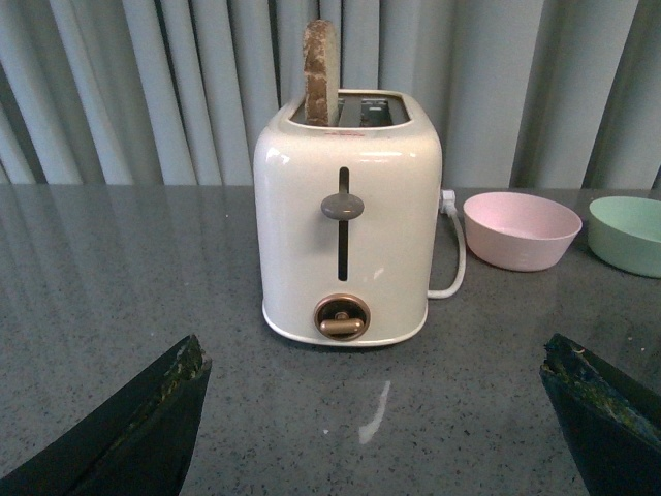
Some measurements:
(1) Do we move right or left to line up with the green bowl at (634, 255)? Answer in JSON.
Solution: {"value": "right"}
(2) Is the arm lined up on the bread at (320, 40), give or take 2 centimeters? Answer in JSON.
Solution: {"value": false}
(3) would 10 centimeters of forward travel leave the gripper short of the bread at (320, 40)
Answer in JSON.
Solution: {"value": true}
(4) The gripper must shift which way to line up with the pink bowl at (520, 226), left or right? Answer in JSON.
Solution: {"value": "right"}
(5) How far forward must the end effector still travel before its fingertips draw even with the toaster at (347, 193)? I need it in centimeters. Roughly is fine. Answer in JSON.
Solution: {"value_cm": 15}
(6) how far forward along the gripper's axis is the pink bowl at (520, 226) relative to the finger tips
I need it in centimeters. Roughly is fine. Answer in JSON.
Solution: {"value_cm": 36}
